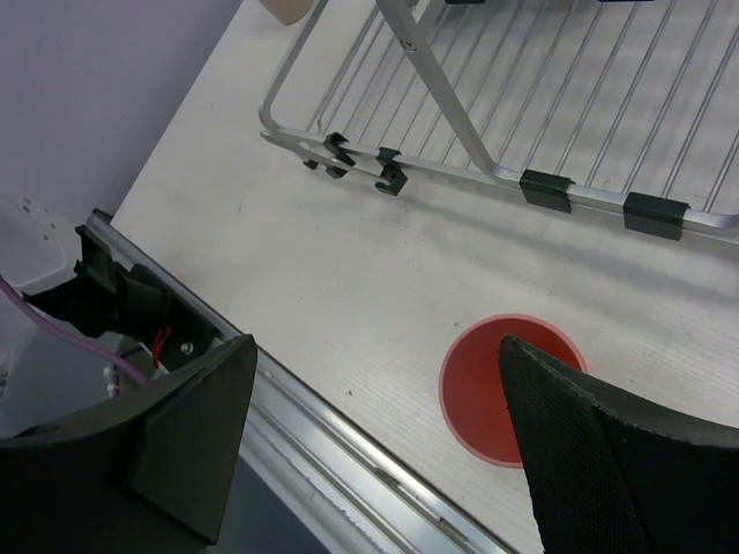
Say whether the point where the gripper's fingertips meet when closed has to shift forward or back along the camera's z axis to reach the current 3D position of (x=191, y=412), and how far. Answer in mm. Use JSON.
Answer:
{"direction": "back", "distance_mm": 50}

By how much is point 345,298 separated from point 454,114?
225 mm

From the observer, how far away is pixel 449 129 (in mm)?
438

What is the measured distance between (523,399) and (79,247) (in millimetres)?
454

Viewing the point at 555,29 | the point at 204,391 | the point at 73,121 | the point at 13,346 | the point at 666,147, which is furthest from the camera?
the point at 13,346

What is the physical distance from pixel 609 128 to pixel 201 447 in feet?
1.242

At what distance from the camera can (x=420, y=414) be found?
36.4 centimetres

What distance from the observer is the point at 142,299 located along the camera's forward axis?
501 millimetres

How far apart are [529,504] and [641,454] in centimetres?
27.7

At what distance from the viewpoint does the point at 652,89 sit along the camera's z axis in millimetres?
353

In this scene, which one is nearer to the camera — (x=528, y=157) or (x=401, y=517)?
(x=401, y=517)

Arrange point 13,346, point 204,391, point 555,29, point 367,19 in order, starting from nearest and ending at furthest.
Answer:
point 204,391
point 555,29
point 367,19
point 13,346

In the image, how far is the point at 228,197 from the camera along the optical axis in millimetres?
574

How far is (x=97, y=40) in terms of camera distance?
633mm

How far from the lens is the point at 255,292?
0.496 meters

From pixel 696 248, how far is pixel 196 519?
0.337 m

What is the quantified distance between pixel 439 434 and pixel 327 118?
1.224 feet

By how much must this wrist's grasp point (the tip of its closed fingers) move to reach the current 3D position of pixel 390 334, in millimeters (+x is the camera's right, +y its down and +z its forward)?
(12, 26, 250)

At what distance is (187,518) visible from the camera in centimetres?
9.7

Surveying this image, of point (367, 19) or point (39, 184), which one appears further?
point (39, 184)

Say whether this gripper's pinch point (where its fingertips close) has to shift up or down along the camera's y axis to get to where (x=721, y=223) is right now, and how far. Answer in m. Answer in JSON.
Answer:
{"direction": "up", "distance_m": 0.048}

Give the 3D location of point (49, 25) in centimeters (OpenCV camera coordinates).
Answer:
(-43.4, -34.0, 59.1)

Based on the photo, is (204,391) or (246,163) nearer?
(204,391)

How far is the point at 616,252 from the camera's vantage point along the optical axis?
12.99 inches

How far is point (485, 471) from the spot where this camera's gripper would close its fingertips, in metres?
0.228

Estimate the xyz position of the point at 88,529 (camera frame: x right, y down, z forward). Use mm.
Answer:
(-43, 37, 67)

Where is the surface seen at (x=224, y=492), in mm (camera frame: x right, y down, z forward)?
(-41, 55, 120)
